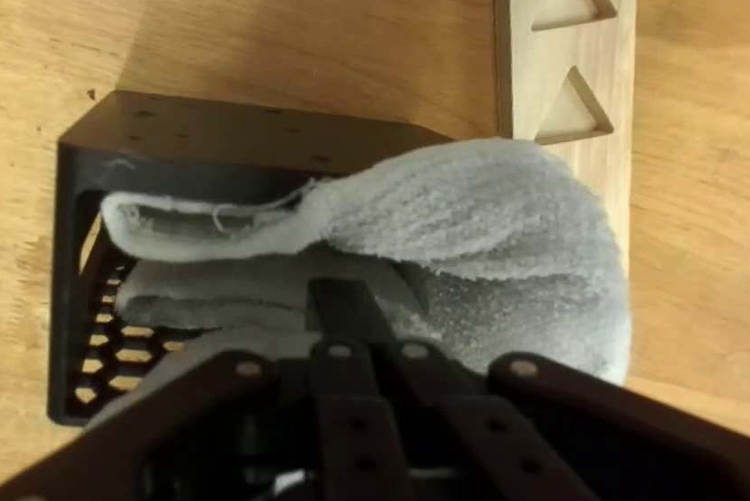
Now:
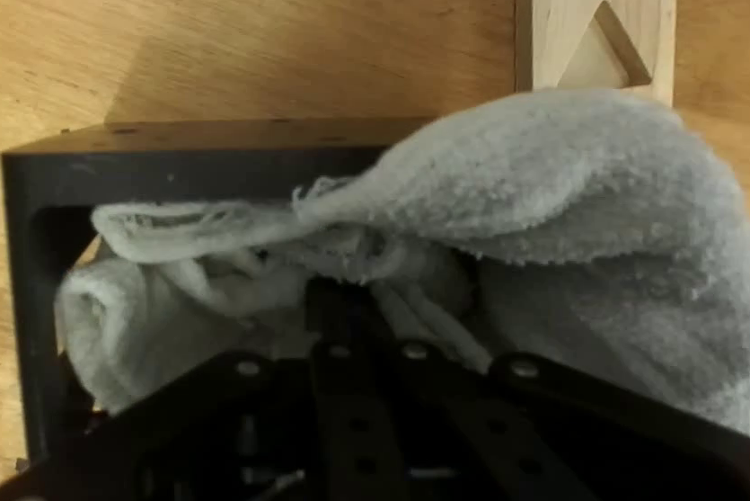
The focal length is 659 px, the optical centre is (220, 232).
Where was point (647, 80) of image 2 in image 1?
[613, 13]
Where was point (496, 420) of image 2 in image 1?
on the gripper
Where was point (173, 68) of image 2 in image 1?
[185, 28]
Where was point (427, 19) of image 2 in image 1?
out of view
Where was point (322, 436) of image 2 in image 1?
on the gripper
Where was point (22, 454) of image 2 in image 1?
hidden
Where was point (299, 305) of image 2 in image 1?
moved
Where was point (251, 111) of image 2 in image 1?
[258, 63]
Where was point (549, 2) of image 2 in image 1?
out of view
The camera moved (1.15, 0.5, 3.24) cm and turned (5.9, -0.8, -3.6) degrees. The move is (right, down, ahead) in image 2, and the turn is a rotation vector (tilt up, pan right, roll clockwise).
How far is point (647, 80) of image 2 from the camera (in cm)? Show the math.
In image 1: (613, 13)
Lens distortion: small
With the camera's turn undone = (613, 13) rotated by (-5.9, 0.8, 3.6) degrees = (626, 109)
Disparity in y = 109 − 80 = 29 px
Pixels from centre = 109 − 232 = -123 px
Depth = (focal length × move down − pixels from centre × move ahead) ÷ disparity = (659 × 0.5 − (-123) × 3.24) ÷ 29 = (329.5 − (-398.52)) ÷ 29 = 728.02 ÷ 29 = 25.1 cm
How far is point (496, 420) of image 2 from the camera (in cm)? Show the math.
In image 1: it moves with the camera, so can't triangulate
Depth ≈ 9.8 cm
